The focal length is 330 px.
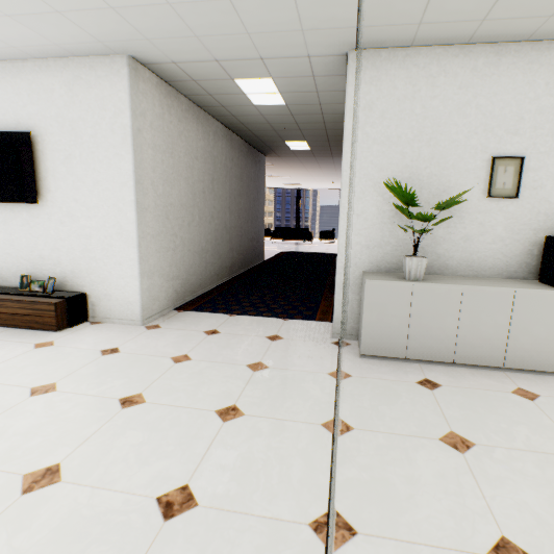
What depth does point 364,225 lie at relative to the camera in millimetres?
3529

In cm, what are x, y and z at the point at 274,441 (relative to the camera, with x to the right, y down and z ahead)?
(-1, 102, 207)

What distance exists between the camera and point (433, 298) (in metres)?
3.02

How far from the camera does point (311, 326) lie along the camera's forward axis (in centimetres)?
421

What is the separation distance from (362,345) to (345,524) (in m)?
1.87

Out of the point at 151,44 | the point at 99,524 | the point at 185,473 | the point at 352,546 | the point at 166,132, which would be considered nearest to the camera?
the point at 352,546

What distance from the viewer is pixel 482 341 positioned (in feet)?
9.84

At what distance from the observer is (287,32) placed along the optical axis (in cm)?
301

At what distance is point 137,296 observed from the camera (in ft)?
13.4

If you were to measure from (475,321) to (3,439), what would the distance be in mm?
3627

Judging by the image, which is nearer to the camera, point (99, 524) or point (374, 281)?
point (99, 524)

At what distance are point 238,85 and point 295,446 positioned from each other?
4230 mm

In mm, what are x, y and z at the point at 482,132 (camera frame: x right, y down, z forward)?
(2003, -1400, 3149)

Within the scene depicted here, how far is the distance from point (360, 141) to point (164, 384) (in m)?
2.96

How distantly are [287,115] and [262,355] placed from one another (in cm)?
409

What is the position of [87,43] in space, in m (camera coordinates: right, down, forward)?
(-1.87, -2.32, 3.39)

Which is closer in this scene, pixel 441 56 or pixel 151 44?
pixel 441 56

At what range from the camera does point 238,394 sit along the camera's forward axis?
2.61m

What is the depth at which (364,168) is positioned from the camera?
3429 mm

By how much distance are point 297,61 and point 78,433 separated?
388cm

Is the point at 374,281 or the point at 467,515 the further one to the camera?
the point at 374,281

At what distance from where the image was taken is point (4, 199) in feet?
13.6

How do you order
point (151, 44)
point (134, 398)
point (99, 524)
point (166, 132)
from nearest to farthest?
point (99, 524) < point (134, 398) < point (151, 44) < point (166, 132)
